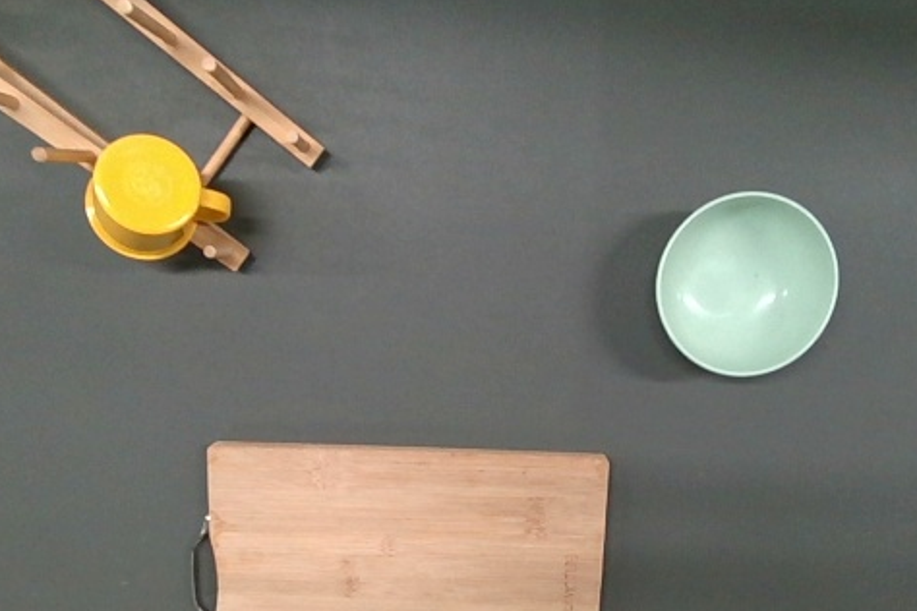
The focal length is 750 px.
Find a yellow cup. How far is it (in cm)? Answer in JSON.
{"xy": [146, 200], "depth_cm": 49.0}
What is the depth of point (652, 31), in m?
0.572
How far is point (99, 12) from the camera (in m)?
0.569
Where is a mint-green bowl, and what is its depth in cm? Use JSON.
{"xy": [749, 263], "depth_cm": 58.8}
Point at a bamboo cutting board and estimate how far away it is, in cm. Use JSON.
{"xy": [422, 582], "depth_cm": 63.5}
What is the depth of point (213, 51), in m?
0.575
